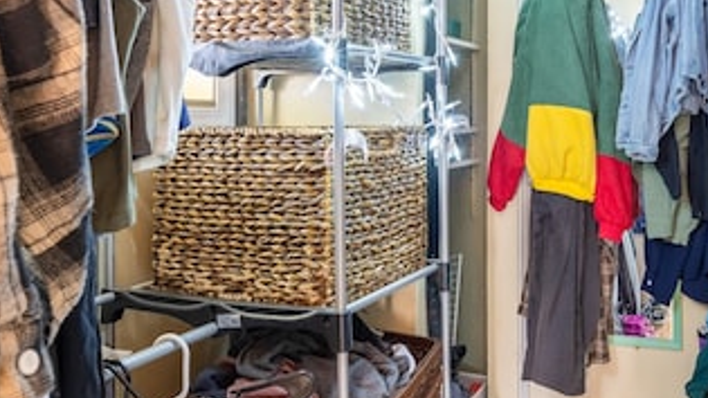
**Tell me how far into the scene the plastic hanger at 185,394 sits, measured from the camera.**
Approximately 1110 mm

**In this picture, how far from the camera is the wicker storage basket at 286,214?**
Approximately 1284 mm

**What is the true length of the wicker storage basket at 286,214, not its size in pixels?**
Approximately 438 mm

